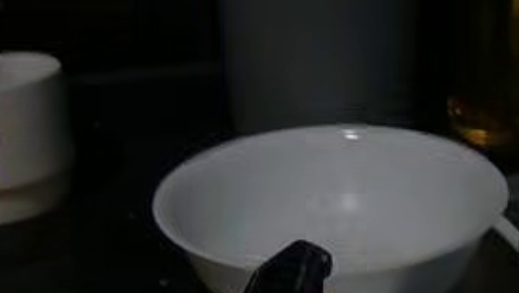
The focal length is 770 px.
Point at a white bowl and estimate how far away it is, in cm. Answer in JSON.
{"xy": [402, 202], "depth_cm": 40.0}
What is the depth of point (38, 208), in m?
0.44
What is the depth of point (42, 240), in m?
0.42
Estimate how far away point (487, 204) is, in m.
0.34
